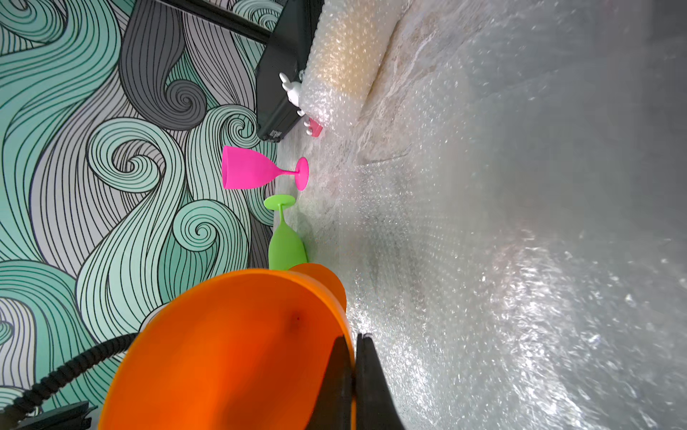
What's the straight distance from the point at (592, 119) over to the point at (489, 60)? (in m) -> 0.10 meters or so.
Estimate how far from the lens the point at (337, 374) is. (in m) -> 0.07 meters.
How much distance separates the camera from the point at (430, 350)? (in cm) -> Its depth is about 27 centimeters.
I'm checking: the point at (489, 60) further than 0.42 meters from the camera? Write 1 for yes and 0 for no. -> 0
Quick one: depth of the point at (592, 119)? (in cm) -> I'd estimate 17 centimeters.
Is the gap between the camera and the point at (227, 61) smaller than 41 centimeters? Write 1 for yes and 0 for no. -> 0
